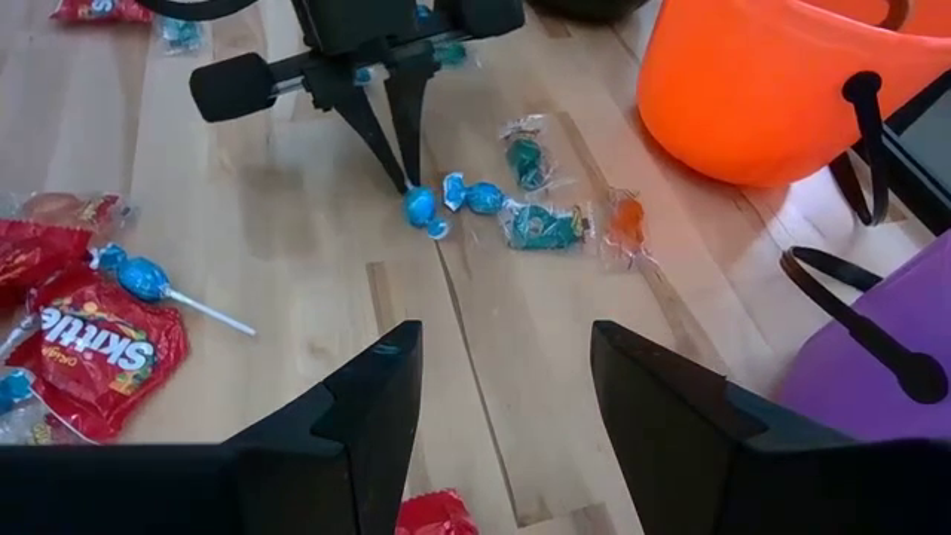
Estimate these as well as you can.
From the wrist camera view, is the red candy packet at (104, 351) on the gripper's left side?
yep
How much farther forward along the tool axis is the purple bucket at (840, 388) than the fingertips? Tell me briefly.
Approximately 7.2 centimetres.
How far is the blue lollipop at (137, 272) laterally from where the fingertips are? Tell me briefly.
Should be 18.2 centimetres left.
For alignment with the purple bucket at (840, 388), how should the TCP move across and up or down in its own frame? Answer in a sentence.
Go 14.2 centimetres right and 6.3 centimetres down.
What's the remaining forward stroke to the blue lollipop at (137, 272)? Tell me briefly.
About 13.1 centimetres.
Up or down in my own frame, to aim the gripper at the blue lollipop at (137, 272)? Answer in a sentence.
It's down.
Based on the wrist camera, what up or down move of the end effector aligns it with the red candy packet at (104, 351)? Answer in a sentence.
Move 6.1 centimetres down.
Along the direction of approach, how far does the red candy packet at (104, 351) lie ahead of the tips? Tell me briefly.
Still 9.8 centimetres.
